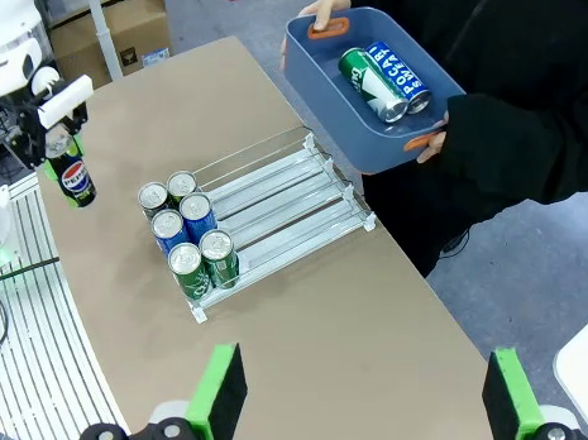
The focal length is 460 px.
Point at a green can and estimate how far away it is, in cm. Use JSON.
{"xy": [219, 252], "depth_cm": 67.0}
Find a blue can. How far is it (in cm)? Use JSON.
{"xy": [168, 226], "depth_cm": 67.3}
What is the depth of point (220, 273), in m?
0.715
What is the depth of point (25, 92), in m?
0.419
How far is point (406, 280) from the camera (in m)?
0.844
